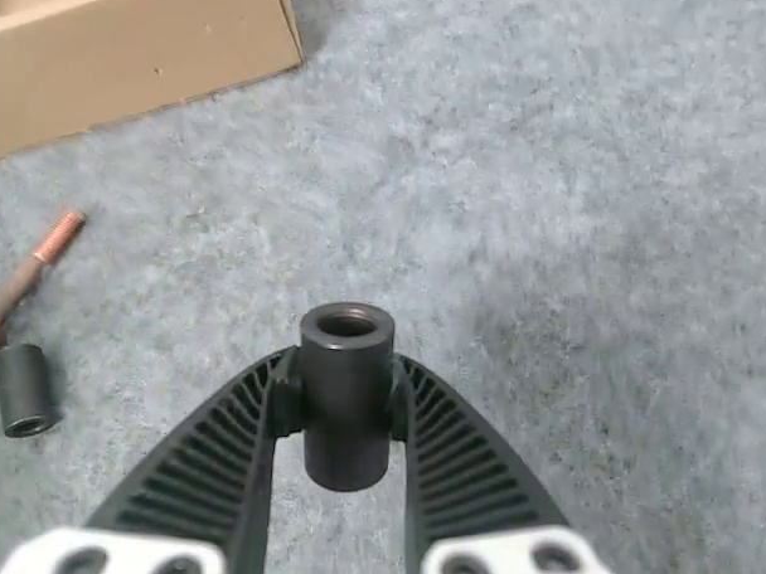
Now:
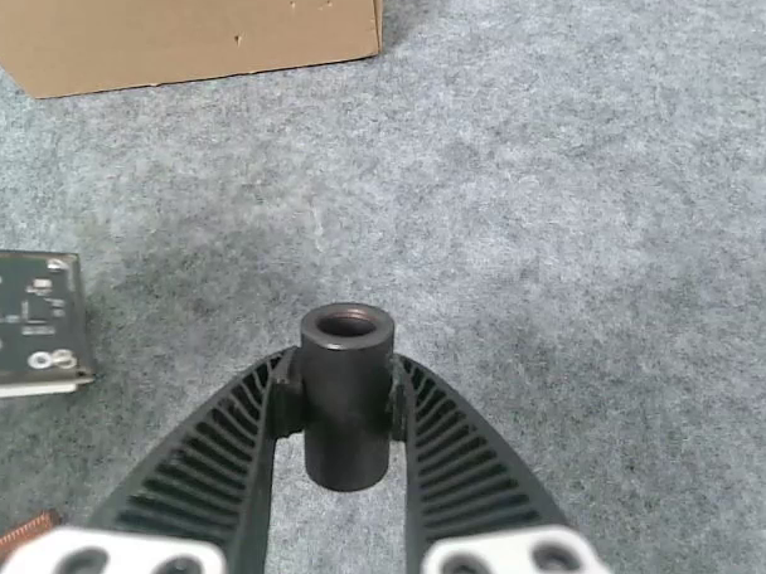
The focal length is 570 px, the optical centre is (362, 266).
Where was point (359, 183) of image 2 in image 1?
[301, 193]
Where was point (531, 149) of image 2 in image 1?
[463, 132]
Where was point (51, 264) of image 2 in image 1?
moved
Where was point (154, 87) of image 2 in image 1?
[86, 132]
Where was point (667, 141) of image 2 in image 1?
[594, 102]
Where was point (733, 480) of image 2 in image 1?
[706, 426]
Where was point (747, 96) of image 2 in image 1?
[667, 43]
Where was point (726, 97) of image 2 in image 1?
[646, 48]
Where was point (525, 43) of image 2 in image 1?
[442, 26]
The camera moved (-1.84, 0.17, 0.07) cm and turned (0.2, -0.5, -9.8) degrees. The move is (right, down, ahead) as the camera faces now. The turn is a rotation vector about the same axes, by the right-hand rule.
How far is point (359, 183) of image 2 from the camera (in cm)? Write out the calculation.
In image 1: (301, 193)
Lens distortion: small
Corrected for the turn = (301, 193) rotated by (-0.2, 0.5, 9.8) degrees = (319, 186)
Shift in x = 319 - 359 = -40 px
Pixels from centre = 319 - 362 = -43 px
Depth = (focal length * move right - pixels from centre * move ahead) / shift = (570 * (-1.84) - (-43) * 0.07) / (-40) = (-1048.8 - (-3.01)) / (-40) = -1045.79 / (-40) = 26.1 cm
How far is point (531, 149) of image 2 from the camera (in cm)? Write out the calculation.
In image 1: (463, 132)
Lens distortion: small
Corrected for the turn = (463, 132) rotated by (-0.2, 0.5, 9.8) degrees = (489, 153)
Shift in x = 489 - 531 = -42 px
Pixels from centre = 489 - 362 = 127 px
Depth = (focal length * move right - pixels from centre * move ahead) / shift = (570 * (-1.84) - 127 * 0.07) / (-42) = (-1048.8 - 8.89) / (-42) = -1057.69 / (-42) = 25.2 cm
